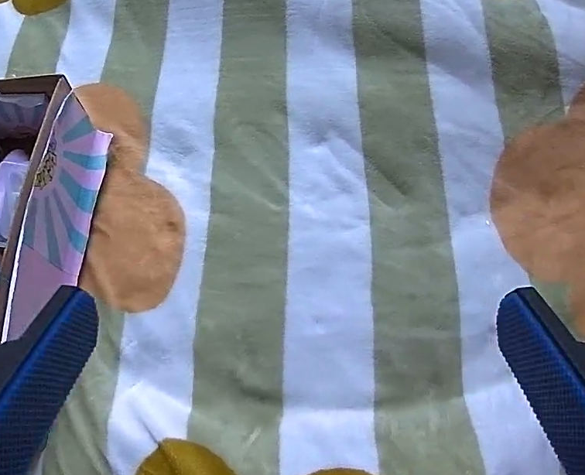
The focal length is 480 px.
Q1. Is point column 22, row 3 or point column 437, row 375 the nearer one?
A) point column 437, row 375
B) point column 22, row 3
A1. A

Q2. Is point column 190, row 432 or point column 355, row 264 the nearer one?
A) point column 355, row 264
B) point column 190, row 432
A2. B

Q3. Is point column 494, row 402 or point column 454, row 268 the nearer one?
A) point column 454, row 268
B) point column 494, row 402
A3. B

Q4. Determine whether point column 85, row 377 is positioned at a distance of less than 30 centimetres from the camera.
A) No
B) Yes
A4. A

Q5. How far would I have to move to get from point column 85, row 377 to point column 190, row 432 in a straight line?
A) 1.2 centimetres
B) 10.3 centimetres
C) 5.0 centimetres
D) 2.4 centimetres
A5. B

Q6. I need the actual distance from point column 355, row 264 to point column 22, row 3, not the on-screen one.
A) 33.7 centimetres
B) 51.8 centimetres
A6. B

